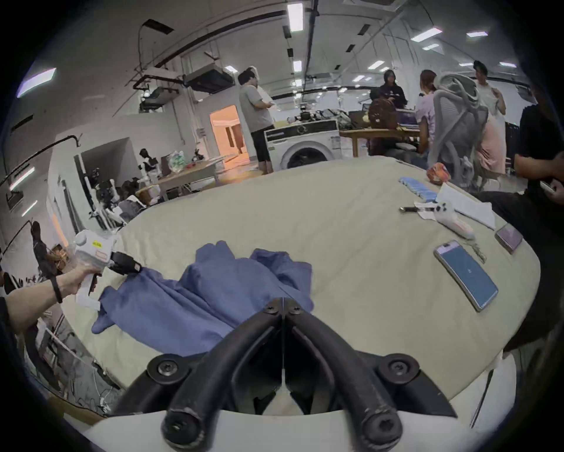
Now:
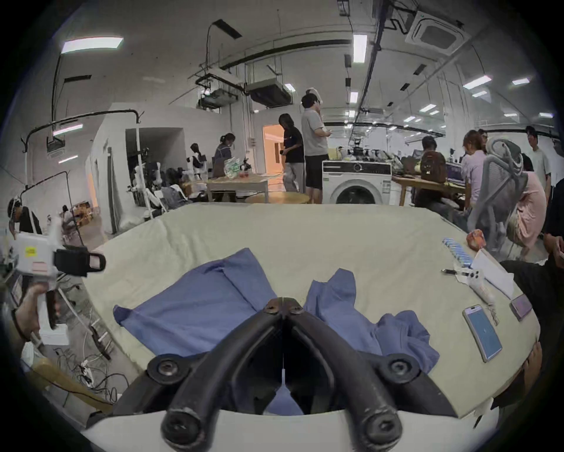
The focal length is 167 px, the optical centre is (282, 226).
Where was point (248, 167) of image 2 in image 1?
[200, 158]
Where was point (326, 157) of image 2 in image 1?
[270, 128]
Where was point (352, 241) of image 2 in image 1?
[295, 200]
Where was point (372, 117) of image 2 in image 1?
[321, 83]
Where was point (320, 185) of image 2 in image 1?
[268, 156]
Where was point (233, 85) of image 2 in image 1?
[171, 80]
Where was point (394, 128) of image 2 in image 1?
[344, 90]
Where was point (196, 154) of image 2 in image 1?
[146, 160]
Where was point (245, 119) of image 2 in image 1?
[190, 111]
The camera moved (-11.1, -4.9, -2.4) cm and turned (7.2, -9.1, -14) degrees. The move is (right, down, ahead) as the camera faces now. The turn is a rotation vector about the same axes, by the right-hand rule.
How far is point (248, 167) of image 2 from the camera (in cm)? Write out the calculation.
Match in image 1: (200, 158)
Lens distortion: too large to triangulate
Depth: about 384.1 cm
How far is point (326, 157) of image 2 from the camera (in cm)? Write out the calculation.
Match in image 1: (270, 128)
Lens distortion: too large to triangulate
Depth: about 194.8 cm
